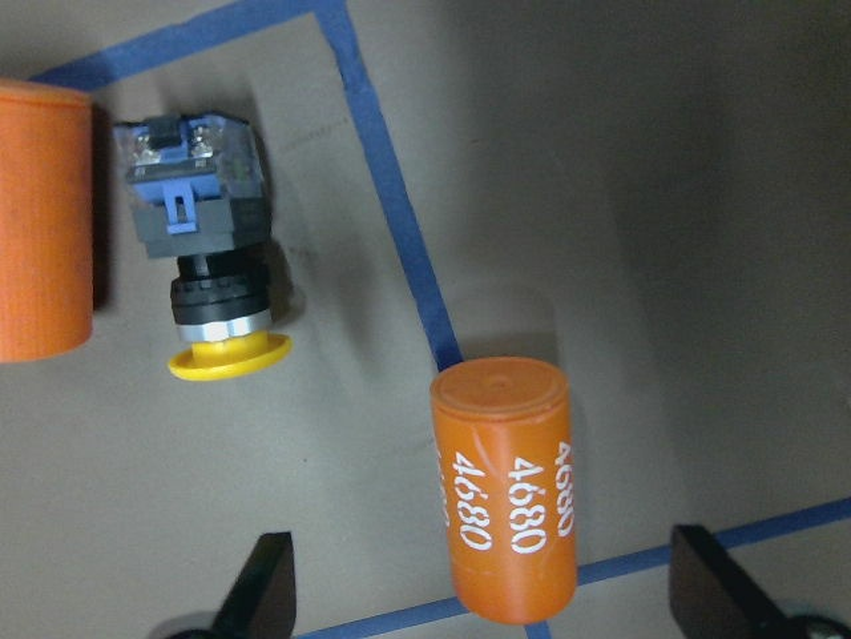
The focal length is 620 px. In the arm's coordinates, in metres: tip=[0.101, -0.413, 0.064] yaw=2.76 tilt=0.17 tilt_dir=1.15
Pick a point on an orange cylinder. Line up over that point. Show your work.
Orange cylinder: at (500, 412)
Spot straight below the gripper: (470, 477)
Gap right in the image ≈ 0.010 m
Gap up in the image ≈ 0.021 m
Image right, in the arm's axes = (cos(yaw), sin(yaw)) = (cos(2.76), sin(2.76)) = (-0.928, 0.372)
Image up, in the arm's axes = (-sin(yaw), cos(yaw)) = (-0.372, -0.928)
Move = gap right * image right + gap up * image up = 0.010 * (-0.928, 0.372) + 0.021 * (-0.372, -0.928) = (-0.017, -0.016) m
New position = tip + move = (0.101, -0.413) + (-0.017, -0.016) = (0.084, -0.429) m
Length of the move = sqrt((-0.017)^2 + (-0.016)^2) = 0.023 m
Lined up to begin with (within 0.02 m)? 0.023 >= 0.02, so no
